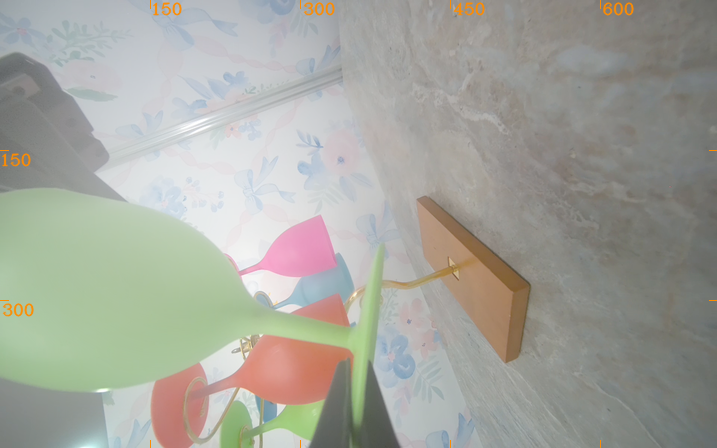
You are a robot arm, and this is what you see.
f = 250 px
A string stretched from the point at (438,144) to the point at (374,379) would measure 304 millimeters.
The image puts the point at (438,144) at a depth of 325 millimeters.
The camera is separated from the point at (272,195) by 782 millimeters.
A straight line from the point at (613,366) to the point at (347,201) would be 645 millimeters long.
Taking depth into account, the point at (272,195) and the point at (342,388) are 762 millimeters apart.
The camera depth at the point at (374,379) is 81 millimeters.
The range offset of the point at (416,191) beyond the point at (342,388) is 387 millimeters.
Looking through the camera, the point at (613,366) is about 183 millimeters away.
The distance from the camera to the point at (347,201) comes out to 769 millimeters.
